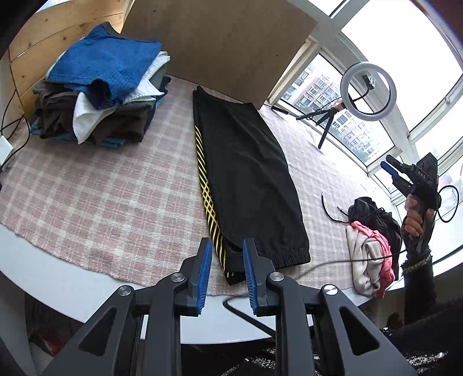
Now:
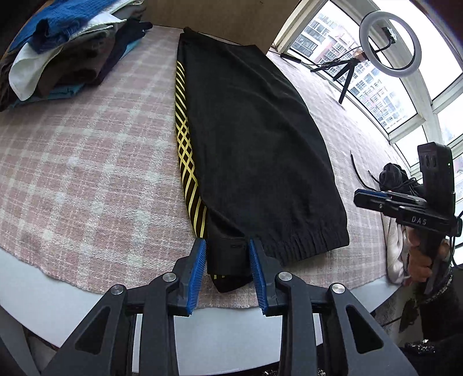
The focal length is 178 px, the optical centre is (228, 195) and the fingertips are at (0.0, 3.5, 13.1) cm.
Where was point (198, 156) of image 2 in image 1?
[216, 207]
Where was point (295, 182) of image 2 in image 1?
[275, 222]
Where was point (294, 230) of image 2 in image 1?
[273, 252]
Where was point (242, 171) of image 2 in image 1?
[241, 216]
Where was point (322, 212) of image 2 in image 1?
[292, 240]
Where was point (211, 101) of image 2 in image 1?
[221, 166]
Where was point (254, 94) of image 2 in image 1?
[249, 156]
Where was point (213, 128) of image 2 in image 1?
[224, 188]
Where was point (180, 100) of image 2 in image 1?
[201, 164]
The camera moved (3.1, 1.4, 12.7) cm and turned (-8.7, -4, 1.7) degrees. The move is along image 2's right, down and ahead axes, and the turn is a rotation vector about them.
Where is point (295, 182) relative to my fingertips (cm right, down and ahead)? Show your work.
Match in image 1: (275, 222)
Lens distortion: too large to triangulate
Estimated depth: about 21.0 cm
Right of the camera: about 8.4 cm
Down from the camera: about -1.6 cm
Offset = (right, down, depth) - fingertips = (8.4, -1.6, 21.0) - (0.0, 3.5, 13.1) = (8.4, -5.1, 7.9) cm
Between the fingers? no
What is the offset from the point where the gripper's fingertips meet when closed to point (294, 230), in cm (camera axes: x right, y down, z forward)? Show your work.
Match in image 1: (273, 252)
Lens distortion: small
With the camera's turn undone = (273, 252) rotated by (8.7, 4, -1.7) degrees = (286, 223)
Disparity in x = 286 - 294 = -8 px, too small to triangulate
Estimated depth: about 18.0 cm
Right of the camera: about 7.2 cm
Down from the camera: about 3.7 cm
Offset = (right, down, depth) - fingertips = (7.2, 3.7, 18.0) - (0.0, 3.5, 13.1) = (7.2, 0.2, 4.9) cm
Between the fingers? no
